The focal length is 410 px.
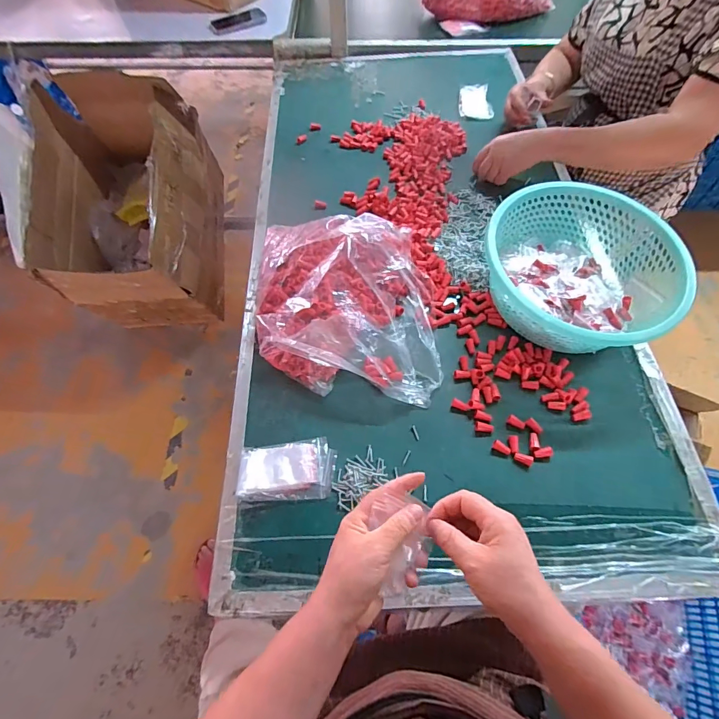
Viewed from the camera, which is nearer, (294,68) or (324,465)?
(324,465)

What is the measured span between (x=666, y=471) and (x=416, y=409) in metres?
0.322

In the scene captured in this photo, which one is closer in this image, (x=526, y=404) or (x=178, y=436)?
(x=526, y=404)

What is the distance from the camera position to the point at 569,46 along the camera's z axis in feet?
3.080

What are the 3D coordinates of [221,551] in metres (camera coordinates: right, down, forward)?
(-0.162, 0.227, 0.482)

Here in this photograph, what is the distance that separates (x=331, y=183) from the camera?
0.816 m

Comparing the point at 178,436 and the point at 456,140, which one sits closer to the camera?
the point at 456,140

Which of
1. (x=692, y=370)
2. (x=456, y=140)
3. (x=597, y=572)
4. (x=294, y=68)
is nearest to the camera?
(x=597, y=572)

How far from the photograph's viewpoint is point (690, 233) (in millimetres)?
2124

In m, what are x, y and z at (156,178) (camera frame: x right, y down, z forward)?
(-0.560, -0.499, 1.130)

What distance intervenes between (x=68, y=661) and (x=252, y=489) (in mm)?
1031

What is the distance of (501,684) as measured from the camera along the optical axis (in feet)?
1.507

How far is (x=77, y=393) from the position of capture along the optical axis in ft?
4.634

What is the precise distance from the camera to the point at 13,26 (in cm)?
134.5

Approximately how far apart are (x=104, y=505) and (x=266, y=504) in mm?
1052

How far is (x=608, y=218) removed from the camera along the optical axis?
2.066 feet

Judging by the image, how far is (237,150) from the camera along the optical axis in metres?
2.093

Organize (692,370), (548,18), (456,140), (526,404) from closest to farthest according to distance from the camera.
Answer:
(526,404)
(456,140)
(548,18)
(692,370)

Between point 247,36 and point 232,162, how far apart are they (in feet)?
3.248

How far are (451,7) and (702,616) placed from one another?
1.662m

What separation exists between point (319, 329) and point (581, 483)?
1.302ft

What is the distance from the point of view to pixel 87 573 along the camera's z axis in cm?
115.5

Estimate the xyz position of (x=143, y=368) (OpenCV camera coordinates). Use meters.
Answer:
(-0.760, 0.033, 1.444)
